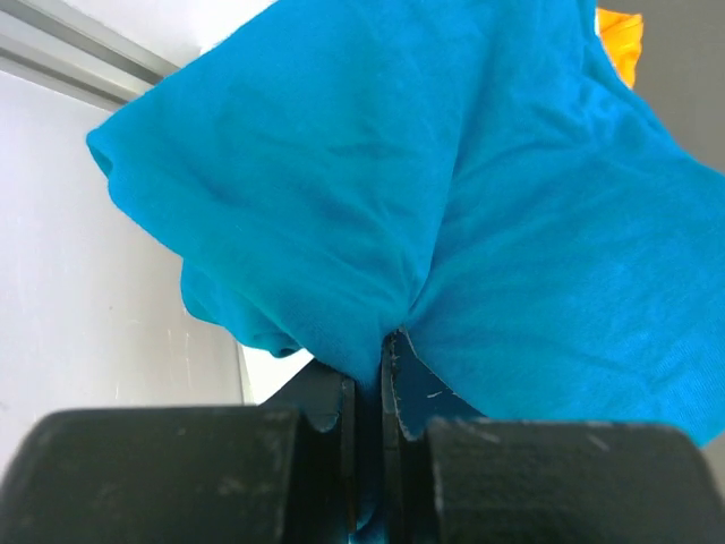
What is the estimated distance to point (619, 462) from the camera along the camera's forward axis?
3.1cm

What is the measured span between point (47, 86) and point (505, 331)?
246 millimetres

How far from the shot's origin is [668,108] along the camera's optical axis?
192 millimetres

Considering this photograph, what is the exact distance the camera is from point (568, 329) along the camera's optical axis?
14.4cm

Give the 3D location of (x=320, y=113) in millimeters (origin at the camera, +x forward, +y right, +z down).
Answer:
(125, -14, -45)

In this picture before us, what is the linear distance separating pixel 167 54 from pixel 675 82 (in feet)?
0.856

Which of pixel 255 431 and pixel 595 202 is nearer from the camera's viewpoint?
pixel 255 431

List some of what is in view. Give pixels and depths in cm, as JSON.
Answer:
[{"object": "teal cloth", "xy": [453, 193], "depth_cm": 15.3}]

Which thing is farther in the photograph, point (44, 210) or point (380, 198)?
point (44, 210)

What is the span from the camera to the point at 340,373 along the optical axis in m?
0.096

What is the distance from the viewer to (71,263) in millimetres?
222

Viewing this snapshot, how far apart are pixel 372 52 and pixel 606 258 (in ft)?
0.346

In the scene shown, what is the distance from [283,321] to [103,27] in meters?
0.212

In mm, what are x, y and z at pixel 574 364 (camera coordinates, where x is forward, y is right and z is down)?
(141, 66, 29)

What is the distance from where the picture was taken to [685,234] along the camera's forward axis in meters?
0.163

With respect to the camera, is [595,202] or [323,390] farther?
[595,202]

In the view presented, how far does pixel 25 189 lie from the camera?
8.09 inches

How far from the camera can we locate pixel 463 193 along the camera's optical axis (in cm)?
15.3
